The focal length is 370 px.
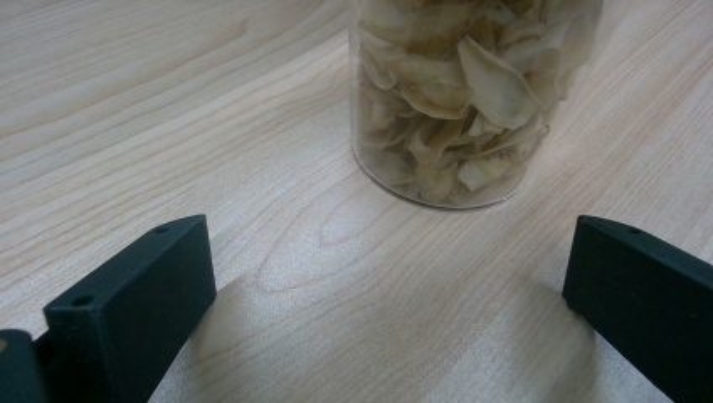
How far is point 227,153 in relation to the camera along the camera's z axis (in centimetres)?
16.1

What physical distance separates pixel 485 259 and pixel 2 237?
0.179 metres

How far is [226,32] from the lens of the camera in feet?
0.720

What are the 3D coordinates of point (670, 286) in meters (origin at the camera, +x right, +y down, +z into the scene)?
(0.061, 0.016, 0.070)

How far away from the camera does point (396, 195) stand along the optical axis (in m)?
0.151

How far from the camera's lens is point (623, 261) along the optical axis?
80 mm

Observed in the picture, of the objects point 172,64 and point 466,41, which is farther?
point 172,64

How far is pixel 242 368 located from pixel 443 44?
4.42 inches

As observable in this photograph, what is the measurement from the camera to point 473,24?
9.3 cm

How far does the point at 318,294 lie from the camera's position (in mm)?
127

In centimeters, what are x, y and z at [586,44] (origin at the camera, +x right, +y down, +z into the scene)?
(6.4, -4.4, 10.1)

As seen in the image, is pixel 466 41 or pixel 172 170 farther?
pixel 172 170

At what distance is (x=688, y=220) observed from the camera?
0.146m

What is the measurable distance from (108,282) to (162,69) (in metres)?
0.170

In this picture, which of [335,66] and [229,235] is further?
[335,66]

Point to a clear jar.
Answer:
(458, 101)

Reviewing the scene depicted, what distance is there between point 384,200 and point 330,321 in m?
0.053

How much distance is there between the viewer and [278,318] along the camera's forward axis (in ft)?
0.399
